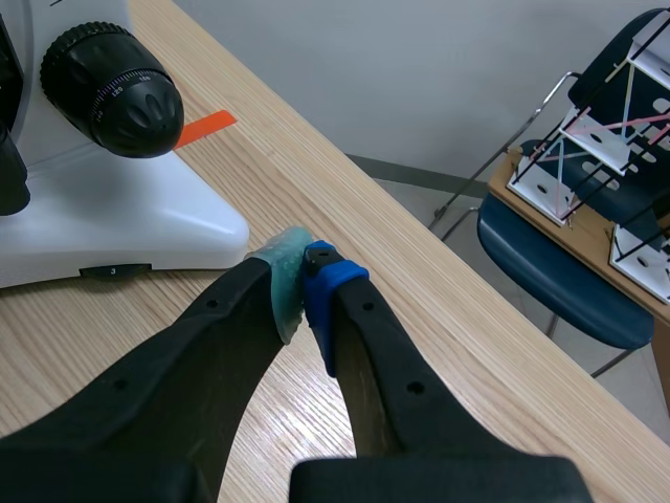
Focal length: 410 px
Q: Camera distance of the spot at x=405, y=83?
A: Roughly 115.5 centimetres from the viewpoint.
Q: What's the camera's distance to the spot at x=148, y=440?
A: 6.3 centimetres, roughly.
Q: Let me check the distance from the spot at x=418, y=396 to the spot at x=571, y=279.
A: Best guess: 94.3 centimetres.
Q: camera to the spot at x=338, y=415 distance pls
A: About 29.0 centimetres from the camera.
